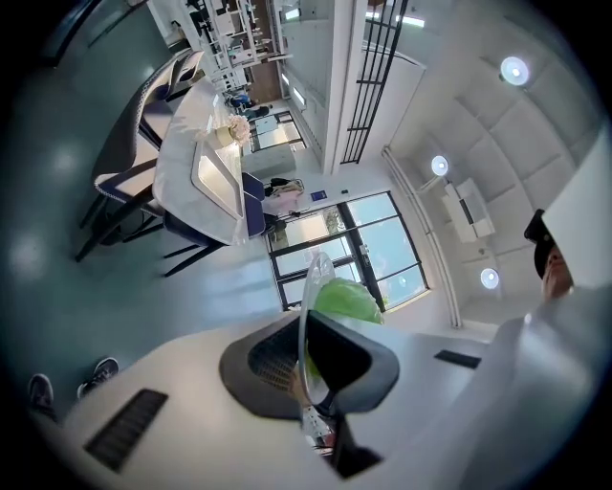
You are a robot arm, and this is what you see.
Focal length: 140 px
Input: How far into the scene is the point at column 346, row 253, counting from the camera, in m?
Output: 4.177 meters
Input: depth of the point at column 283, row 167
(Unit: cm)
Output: 422.4 centimeters
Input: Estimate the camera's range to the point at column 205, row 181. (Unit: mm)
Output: 473 millimeters
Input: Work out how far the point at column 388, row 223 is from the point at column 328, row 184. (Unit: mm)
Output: 2313 millimeters
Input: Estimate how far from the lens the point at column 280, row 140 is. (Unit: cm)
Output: 485.9 centimeters
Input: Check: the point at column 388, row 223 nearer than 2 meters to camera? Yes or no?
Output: No
